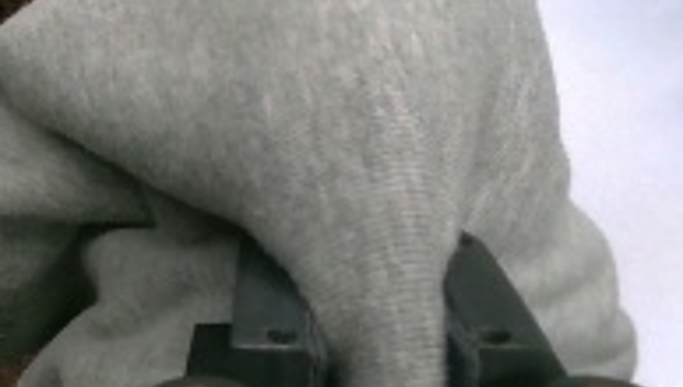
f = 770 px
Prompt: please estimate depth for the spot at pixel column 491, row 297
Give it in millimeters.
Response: Approximately 87 mm.

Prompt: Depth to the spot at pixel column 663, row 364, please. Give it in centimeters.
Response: 39.6 cm from the camera.

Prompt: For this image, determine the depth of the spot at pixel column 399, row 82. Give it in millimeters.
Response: Maybe 85 mm.

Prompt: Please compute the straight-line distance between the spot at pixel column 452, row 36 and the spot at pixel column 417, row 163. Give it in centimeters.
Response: 1.5 cm

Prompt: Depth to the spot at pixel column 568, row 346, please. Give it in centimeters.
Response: I'd say 12.1 cm.

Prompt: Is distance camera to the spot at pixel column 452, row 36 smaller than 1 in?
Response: no

